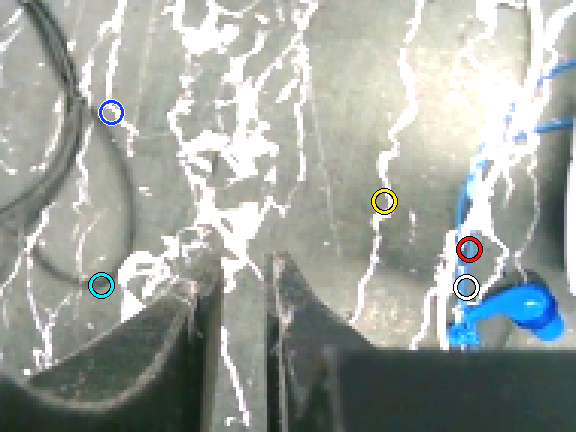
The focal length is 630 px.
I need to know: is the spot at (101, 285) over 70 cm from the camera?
no
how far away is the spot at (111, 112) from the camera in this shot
around 28.6 cm
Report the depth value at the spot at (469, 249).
around 24.9 cm
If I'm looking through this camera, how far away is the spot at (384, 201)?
around 25.6 cm
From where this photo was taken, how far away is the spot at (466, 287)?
around 25.0 cm
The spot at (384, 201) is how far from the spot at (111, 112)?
around 13.0 cm
